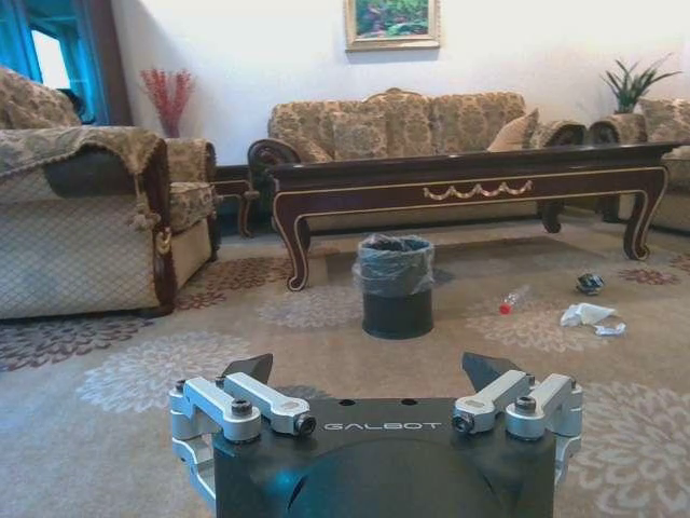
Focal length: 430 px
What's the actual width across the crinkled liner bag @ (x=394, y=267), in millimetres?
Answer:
Best guess: 231 mm.
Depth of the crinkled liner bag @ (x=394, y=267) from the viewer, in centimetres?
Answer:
It's roughly 122.2 cm from the lens.
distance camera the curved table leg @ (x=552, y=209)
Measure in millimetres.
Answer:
The camera is 2552 mm from the curved table leg @ (x=552, y=209).
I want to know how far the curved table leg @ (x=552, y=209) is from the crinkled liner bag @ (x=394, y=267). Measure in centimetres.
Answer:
The distance is about 176.4 cm.
